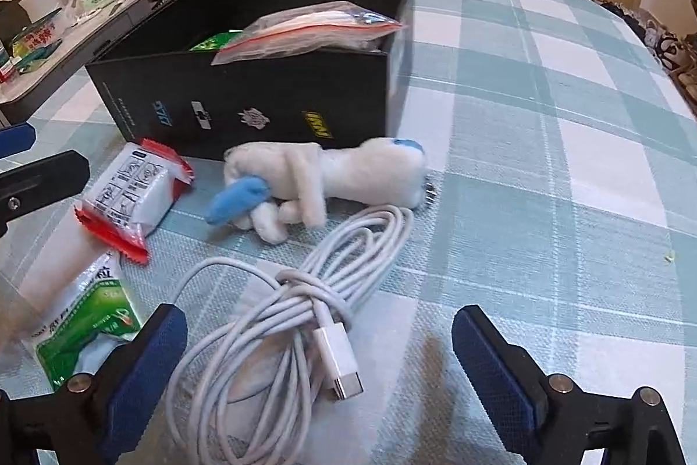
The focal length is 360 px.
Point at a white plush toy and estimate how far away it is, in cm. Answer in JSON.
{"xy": [381, 171], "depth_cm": 14.6}
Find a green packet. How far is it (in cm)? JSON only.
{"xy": [93, 305], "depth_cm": 13.6}
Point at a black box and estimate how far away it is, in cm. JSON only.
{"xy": [162, 90], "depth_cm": 16.9}
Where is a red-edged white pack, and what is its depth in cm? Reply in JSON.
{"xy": [126, 203], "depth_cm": 16.1}
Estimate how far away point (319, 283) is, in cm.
11.9
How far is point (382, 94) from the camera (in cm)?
13.6
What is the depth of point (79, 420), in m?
0.05
